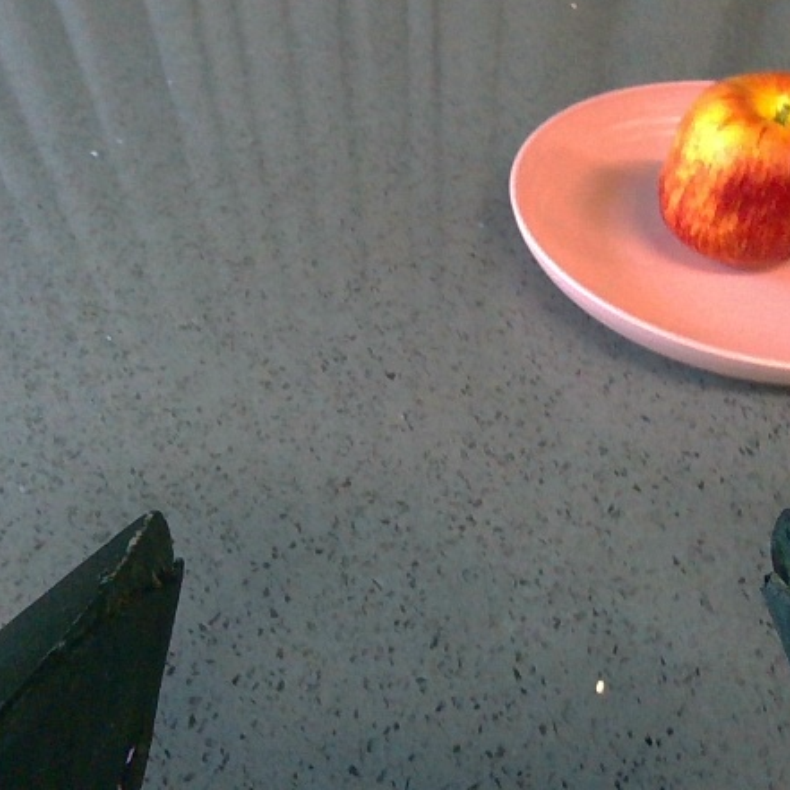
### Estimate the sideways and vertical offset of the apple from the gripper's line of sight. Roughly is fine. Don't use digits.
Right twelve centimetres / up one centimetre.

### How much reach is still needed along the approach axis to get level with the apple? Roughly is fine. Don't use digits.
Seventeen centimetres.

